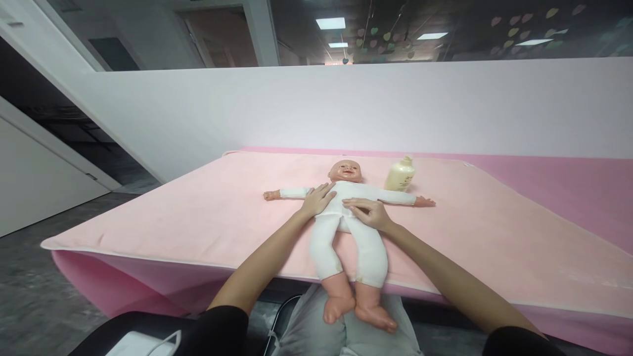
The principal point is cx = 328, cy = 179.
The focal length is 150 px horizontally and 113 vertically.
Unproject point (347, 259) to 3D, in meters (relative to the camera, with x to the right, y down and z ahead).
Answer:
(0.039, 0.216, 0.314)

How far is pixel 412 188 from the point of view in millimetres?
545

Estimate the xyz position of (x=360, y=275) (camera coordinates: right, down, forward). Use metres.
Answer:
(0.055, 0.214, 0.260)

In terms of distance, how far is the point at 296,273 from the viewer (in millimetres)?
301

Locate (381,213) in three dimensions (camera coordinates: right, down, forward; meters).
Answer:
(0.114, 0.098, 0.332)

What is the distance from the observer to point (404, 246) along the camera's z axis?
0.315m

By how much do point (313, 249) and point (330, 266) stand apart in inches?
2.08

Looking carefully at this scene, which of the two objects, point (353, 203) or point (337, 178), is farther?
point (337, 178)

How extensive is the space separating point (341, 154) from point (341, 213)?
0.544 metres

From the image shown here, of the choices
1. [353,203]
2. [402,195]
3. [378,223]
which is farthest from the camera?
[402,195]

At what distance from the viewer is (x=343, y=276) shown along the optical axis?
261 millimetres

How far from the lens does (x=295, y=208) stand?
1.536 feet

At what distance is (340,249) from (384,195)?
0.237 meters

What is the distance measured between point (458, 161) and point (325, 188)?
74.4cm

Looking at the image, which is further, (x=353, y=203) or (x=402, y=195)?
(x=402, y=195)

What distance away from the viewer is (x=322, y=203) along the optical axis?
416mm

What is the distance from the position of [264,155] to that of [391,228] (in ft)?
2.477

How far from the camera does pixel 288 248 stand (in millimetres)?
321

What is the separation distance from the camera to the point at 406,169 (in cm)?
46.2

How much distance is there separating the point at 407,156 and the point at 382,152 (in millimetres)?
483

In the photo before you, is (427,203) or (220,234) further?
(427,203)

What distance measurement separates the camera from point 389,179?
501 millimetres

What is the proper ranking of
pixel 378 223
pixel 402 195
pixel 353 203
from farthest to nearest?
pixel 402 195 → pixel 353 203 → pixel 378 223
